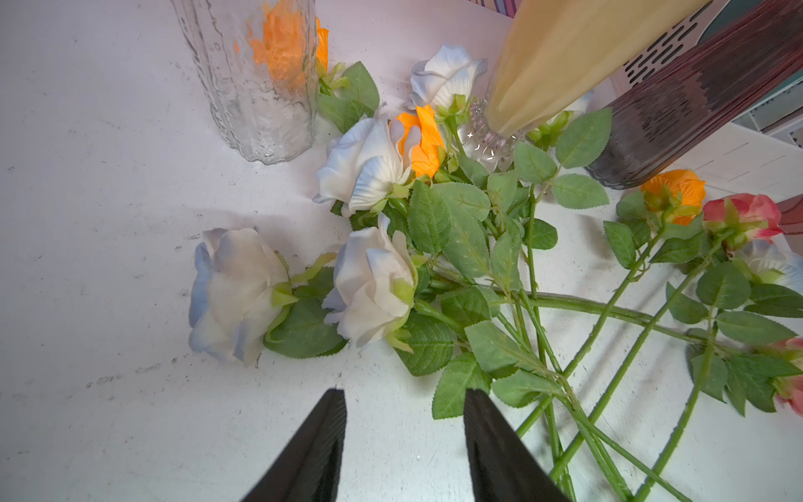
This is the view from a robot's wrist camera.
**Question:** does the gripper need to shift left to line up with the white rose at 232,311
**Answer:** Yes

**Question:** Still short of the white rose at 232,311 after the jaws advance 40 millimetres straight ahead?
**Answer:** Yes

